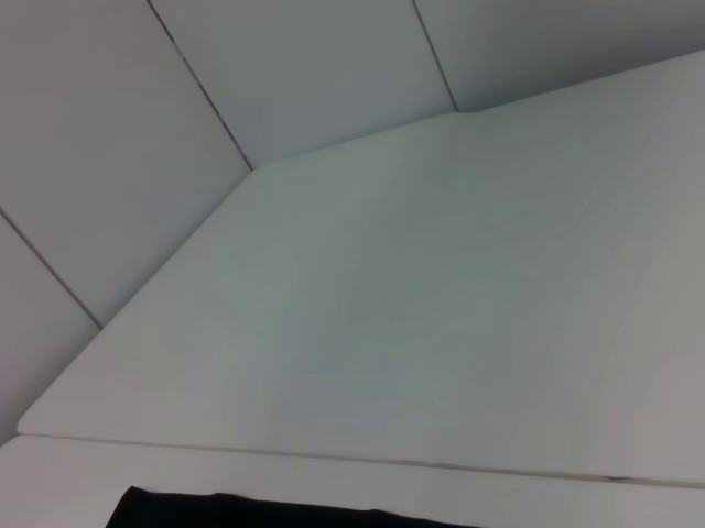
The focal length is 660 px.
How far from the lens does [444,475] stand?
44.2 cm

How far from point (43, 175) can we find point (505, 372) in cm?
67.4

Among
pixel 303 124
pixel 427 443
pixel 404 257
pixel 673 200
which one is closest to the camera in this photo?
pixel 427 443

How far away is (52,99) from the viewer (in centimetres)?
88.7

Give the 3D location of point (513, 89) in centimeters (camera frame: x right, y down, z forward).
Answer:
(20.4, -23.3, 88.3)

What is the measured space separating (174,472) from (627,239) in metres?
0.430

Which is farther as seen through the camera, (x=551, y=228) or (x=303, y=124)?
(x=303, y=124)

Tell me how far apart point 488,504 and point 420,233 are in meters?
0.356

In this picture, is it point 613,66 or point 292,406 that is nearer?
point 292,406

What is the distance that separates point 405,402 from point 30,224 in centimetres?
59.3

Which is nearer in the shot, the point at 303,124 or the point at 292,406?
the point at 292,406

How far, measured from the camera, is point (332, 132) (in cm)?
105.1

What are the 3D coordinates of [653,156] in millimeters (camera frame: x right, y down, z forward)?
(275, -102, 628)

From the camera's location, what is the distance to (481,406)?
475 millimetres

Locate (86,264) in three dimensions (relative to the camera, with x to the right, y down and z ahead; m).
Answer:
(-0.373, -0.002, 0.920)

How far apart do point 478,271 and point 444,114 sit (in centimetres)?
41.2

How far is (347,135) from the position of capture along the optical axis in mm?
1047

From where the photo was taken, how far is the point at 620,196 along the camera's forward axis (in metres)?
0.601

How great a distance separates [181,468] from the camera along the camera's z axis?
22.95 inches

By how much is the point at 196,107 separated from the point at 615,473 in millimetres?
883

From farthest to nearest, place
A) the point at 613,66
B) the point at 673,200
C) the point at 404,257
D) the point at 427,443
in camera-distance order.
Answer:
the point at 613,66 > the point at 404,257 > the point at 673,200 > the point at 427,443

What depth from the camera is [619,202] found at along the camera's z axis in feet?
1.951

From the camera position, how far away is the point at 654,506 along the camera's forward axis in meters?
0.360
